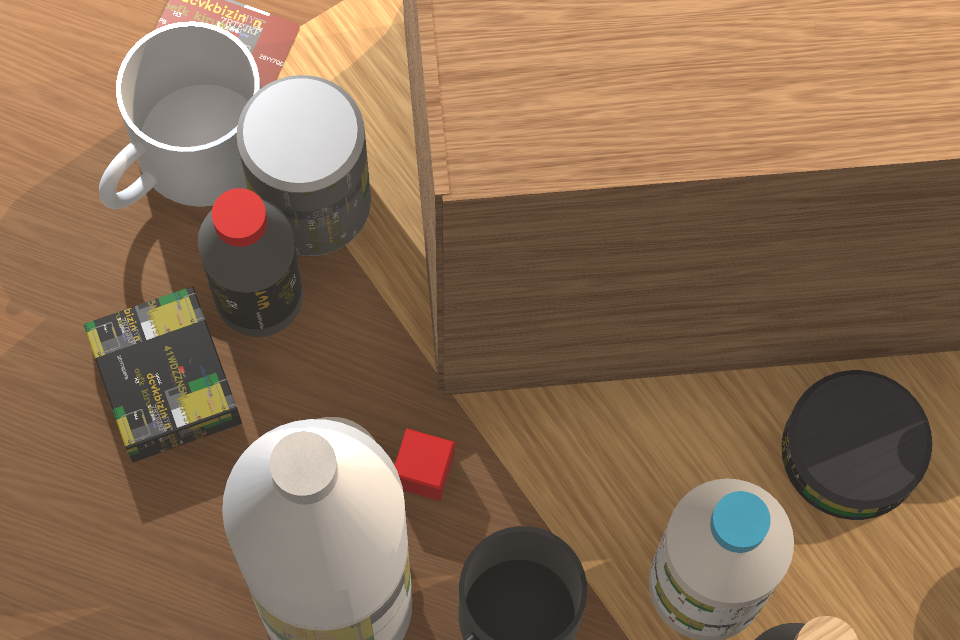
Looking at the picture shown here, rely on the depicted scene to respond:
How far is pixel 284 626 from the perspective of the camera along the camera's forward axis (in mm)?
1108

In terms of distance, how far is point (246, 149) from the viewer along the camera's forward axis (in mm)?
1219

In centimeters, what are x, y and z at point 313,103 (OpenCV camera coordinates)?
(-9.6, -12.5, 122.9)

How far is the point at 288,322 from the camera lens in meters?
1.298

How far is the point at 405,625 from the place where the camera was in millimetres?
1221

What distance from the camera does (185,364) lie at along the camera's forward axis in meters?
1.263

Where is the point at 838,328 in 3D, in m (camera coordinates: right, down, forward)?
(0.209, 0.005, 1.237)

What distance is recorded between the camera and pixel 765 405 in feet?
4.226

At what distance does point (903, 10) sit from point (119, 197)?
1.639 ft

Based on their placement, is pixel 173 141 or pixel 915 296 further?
pixel 173 141

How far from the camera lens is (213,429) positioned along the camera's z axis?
1271 millimetres

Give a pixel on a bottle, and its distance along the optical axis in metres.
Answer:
(720, 559), 1.121 metres

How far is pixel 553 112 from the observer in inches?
39.86

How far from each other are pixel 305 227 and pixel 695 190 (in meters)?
0.327

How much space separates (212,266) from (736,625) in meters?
0.361

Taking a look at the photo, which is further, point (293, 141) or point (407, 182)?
point (407, 182)

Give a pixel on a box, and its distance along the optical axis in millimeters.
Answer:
[162,374], 1260 millimeters

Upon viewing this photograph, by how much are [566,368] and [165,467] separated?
247 millimetres

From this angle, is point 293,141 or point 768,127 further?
point 293,141
